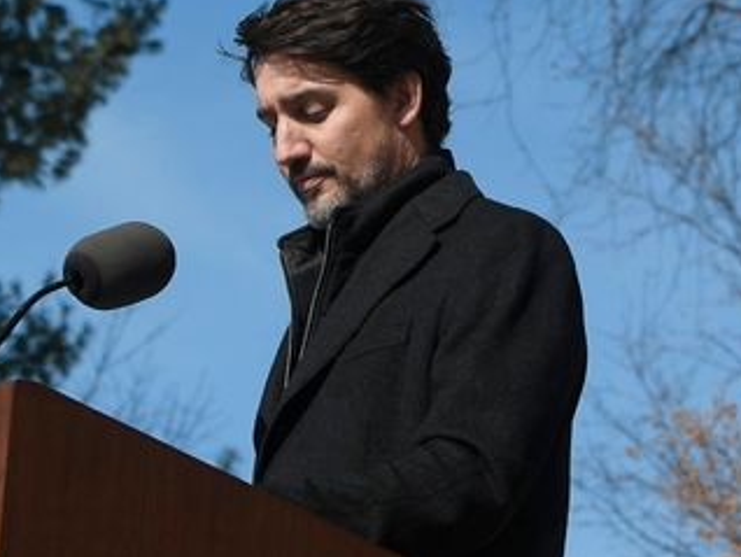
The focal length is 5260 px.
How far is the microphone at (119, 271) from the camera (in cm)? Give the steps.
Edges: (62, 265), (177, 265)
Physical span across the line of sight: about 11.8 cm
Apparent span = 177 - 62 = 115 px
Depth = focal length * physical span / apparent span = 5260 * 11.8 / 115 = 539.7 cm
